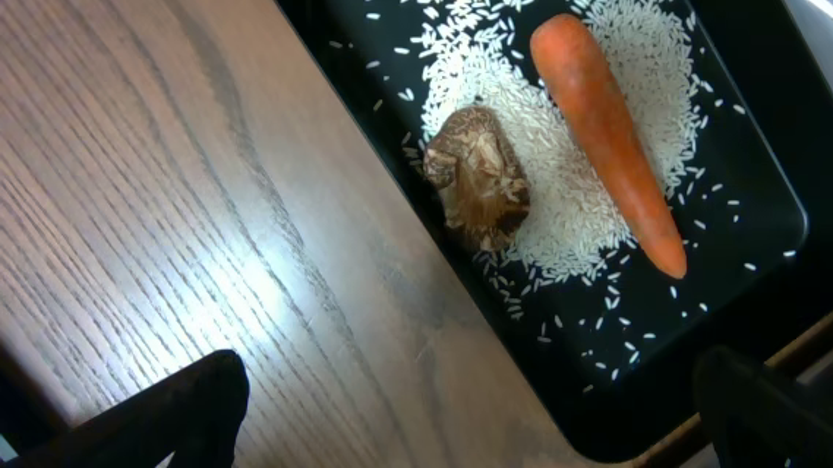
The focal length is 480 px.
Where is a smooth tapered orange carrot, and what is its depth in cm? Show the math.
Position in the image: (571, 60)
Endpoints: (548, 20), (684, 274)
Span in pixels = sqrt((684 - 548)^2 + (274 - 20)^2) = 288 px
True span: about 13.7 cm
Depth = focal length * true span / span in pixels = 480 * 13.7 / 288 = 22.8 cm
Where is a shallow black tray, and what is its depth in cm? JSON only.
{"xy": [814, 211], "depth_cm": 25.3}
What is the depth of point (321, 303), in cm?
22.9
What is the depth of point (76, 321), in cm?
21.5
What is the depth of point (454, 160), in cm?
20.9
